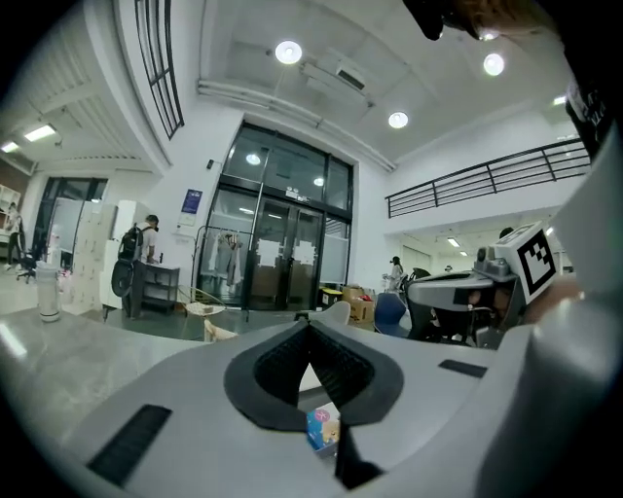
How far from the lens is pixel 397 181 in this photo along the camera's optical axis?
419.3 centimetres

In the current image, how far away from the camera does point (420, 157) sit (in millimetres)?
3460

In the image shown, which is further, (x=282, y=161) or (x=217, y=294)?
(x=282, y=161)

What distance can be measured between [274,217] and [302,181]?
131.9 centimetres

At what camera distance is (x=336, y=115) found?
327.9 centimetres

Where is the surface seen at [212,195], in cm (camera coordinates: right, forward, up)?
(-182.2, 244.5, 104.8)

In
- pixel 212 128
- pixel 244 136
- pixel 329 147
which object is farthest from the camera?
pixel 329 147

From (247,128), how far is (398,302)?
484.5 centimetres

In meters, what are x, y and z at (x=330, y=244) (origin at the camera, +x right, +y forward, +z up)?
(0.598, 3.788, 0.122)

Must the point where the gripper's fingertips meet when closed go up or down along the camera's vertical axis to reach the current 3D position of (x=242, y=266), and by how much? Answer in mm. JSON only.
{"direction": "down", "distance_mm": 277}

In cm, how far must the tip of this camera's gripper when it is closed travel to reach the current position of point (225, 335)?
69.0

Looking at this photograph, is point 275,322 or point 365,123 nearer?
point 275,322

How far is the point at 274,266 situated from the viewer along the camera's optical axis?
3.058m

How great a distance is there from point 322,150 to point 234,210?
3.095m

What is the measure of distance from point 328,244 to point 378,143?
3.835 meters

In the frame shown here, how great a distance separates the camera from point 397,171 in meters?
4.241

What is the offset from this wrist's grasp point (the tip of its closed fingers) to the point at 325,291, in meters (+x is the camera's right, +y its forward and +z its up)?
(0.422, 3.292, -0.951)

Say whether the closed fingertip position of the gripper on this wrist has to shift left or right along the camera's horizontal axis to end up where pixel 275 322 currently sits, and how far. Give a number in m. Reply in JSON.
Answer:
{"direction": "left", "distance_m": 0.561}

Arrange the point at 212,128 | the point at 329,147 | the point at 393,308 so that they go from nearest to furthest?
the point at 393,308 → the point at 212,128 → the point at 329,147

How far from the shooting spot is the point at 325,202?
378.6 centimetres

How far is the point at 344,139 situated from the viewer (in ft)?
11.802

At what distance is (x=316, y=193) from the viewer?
148.45 inches

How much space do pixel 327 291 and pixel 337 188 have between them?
2.937m

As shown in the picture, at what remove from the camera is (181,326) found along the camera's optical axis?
1523 millimetres

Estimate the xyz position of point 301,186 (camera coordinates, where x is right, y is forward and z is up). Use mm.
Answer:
(-160, 3575, 1617)

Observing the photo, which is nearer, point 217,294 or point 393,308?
point 393,308

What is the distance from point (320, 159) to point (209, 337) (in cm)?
463.1
